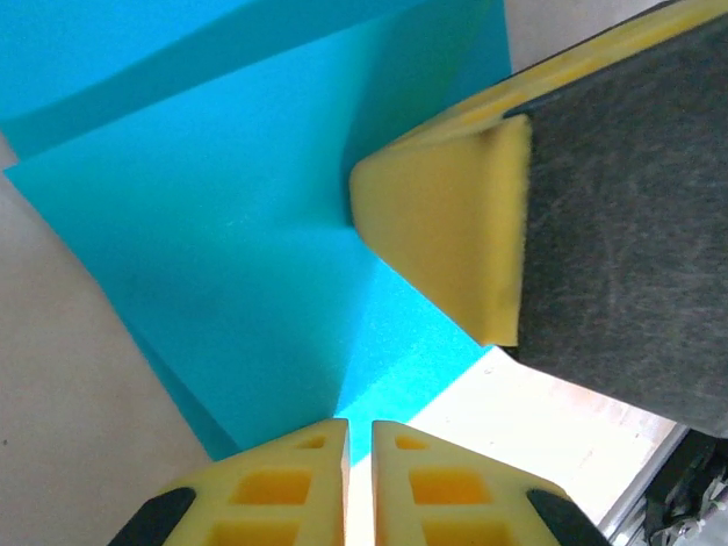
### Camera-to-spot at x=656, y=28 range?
6.6 cm

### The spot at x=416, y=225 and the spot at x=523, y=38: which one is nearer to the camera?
the spot at x=416, y=225

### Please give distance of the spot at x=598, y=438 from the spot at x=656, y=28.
18.2 cm

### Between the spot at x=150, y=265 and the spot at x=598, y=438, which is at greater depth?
the spot at x=598, y=438

